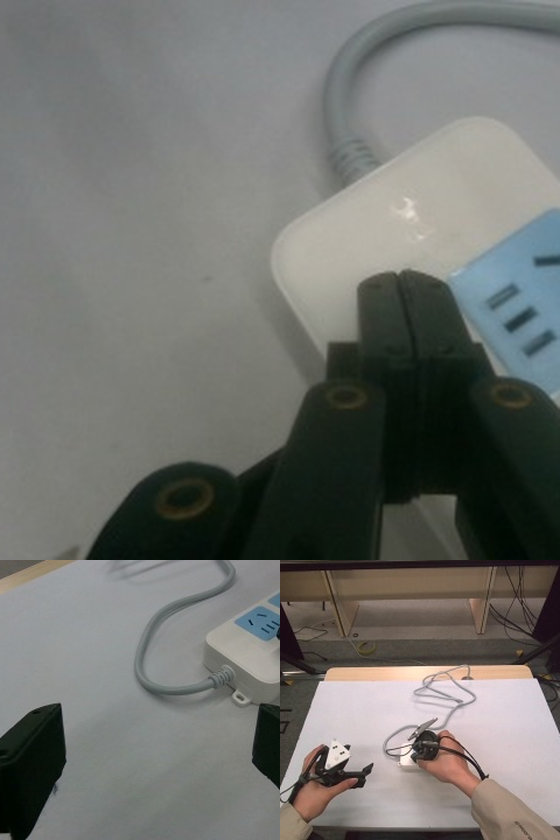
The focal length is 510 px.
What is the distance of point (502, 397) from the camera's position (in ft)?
0.220

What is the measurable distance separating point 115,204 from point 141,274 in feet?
0.086

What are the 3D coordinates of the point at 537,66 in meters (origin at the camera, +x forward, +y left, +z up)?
(0.156, -0.085, 0.071)

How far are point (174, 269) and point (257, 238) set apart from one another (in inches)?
1.05

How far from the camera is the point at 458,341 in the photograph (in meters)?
0.076

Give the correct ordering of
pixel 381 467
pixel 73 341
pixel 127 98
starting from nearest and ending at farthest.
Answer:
pixel 381 467 → pixel 73 341 → pixel 127 98

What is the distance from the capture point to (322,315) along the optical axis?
0.380ft

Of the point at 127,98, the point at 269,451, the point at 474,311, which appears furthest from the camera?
the point at 127,98

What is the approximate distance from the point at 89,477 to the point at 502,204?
0.129m

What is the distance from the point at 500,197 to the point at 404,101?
62 mm

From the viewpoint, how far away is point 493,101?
0.156 m

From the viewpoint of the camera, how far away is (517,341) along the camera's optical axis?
10.4 cm

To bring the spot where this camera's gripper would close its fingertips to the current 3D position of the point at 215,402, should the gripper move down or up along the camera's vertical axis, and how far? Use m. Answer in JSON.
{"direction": "down", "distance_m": 0.027}

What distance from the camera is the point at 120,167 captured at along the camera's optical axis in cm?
17.4

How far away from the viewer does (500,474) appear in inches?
2.27

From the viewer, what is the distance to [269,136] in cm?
16.7

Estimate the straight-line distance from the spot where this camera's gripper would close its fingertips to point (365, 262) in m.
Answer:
0.014

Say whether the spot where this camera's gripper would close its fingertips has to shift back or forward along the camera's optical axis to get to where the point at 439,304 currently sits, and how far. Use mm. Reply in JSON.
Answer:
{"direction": "back", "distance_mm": 26}

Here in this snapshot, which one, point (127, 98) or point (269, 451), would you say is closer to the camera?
point (269, 451)

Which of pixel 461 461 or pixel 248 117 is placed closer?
pixel 461 461

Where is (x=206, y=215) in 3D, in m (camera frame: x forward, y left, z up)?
(0.162, 0.022, 0.020)

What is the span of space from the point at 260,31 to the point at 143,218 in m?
0.078

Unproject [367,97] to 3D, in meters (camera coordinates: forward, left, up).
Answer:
(0.165, -0.029, 0.061)

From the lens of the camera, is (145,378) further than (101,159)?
No

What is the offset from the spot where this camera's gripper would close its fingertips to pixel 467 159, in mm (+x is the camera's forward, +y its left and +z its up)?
(10, -21, 36)

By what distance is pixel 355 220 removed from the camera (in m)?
0.121
